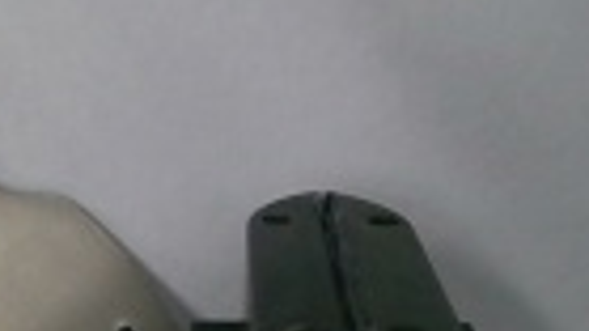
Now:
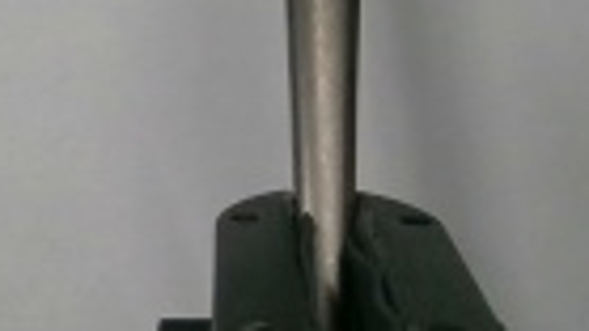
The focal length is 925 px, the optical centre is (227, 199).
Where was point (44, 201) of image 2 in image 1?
out of view
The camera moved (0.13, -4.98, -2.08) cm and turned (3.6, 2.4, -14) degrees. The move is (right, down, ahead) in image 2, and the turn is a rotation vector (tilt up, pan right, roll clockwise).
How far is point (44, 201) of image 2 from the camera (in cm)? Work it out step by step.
Same point in image 1: out of view, so can't triangulate
Depth by eye ~ 15.1 cm
